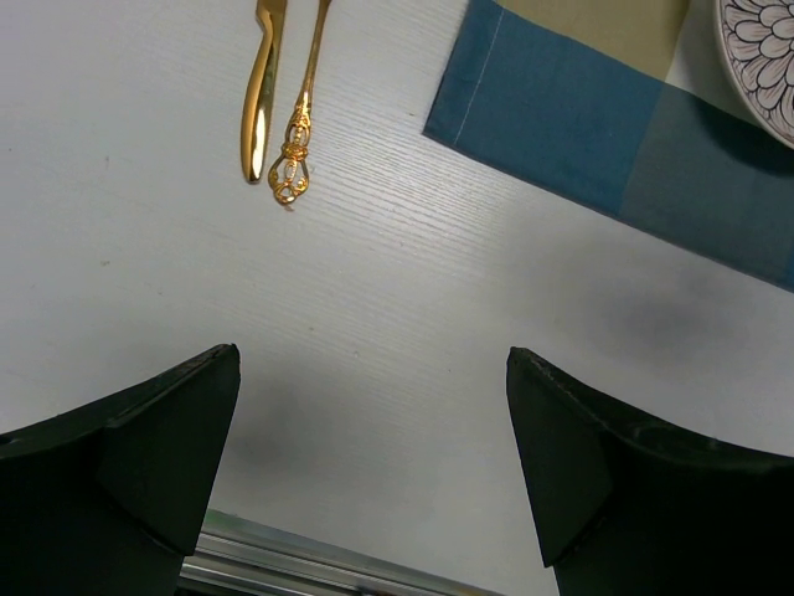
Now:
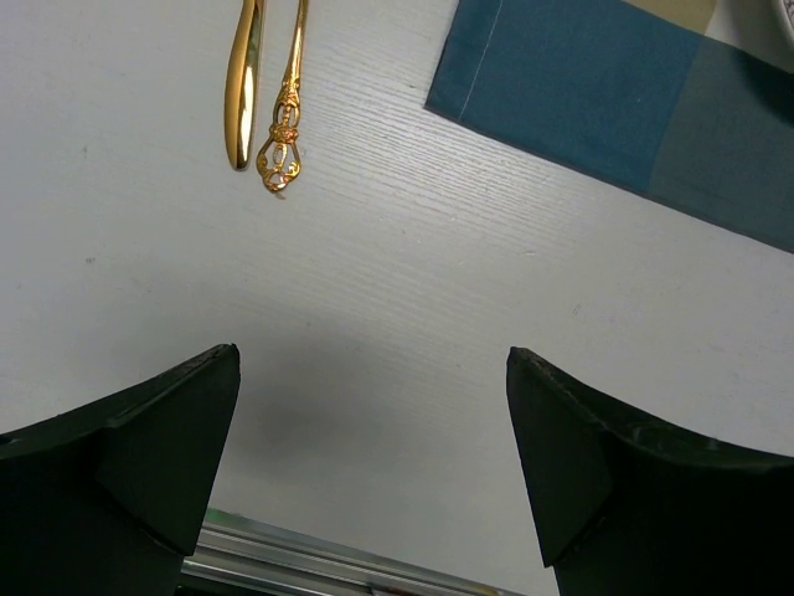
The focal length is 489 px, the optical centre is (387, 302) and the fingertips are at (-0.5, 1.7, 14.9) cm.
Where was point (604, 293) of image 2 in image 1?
[582, 306]
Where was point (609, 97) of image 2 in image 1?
[585, 131]
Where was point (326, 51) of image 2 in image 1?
[335, 81]
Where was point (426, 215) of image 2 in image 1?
[422, 230]
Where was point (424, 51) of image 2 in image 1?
[423, 84]
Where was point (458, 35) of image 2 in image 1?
[454, 71]
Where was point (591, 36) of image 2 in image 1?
[569, 78]
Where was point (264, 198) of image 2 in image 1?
[274, 209]
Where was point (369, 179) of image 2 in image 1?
[371, 196]
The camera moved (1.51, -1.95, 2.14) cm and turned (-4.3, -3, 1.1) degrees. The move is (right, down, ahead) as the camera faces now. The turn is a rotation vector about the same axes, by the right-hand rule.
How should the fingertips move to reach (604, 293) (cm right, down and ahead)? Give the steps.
In image 1: (582, 306)
Lens distortion: small
With the camera's turn undone = (582, 306) rotated by (4.3, 3, -1.1) degrees = (613, 265)
Shift in y = 265 - 293 = -28 px
Pixels from centre = 265 - 302 = -37 px
Depth = (focal length · move down - pixels from centre · move ahead) / shift = (489 · (-1.95) - (-37) · 2.14) / (-28) = (-953.55 - (-79.18)) / (-28) = -874.37 / (-28) = 31.2 cm
Right of the camera ≈ 14.0 cm
Down from the camera ≈ -0.6 cm
From the fingertips = (right, down, depth) - fingertips = (14.0, -0.6, 31.2) - (-0.5, 1.7, 14.9) = (14.5, -2.3, 16.3) cm
Between the fingers? no
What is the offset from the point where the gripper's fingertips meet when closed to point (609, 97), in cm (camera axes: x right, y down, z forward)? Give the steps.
In image 1: (585, 131)
Lens distortion: small
With the camera's turn undone = (585, 131) rotated by (4.3, 3, -1.1) degrees = (618, 80)
Shift in y = 80 - 97 = -17 px
Pixels from centre = 80 - 302 = -222 px
Depth = (focal length · move down - pixels from centre · move ahead) / shift = (489 · (-1.95) - (-222) · 2.14) / (-17) = (-953.55 - (-475.08)) / (-17) = -478.47 / (-17) = 28.1 cm
Right of the camera ≈ 13.0 cm
Down from the camera ≈ -12.0 cm
From the fingertips = (right, down, depth) - fingertips = (13.0, -12.0, 28.1) - (-0.5, 1.7, 14.9) = (13.5, -13.7, 13.2) cm
Between the fingers? no
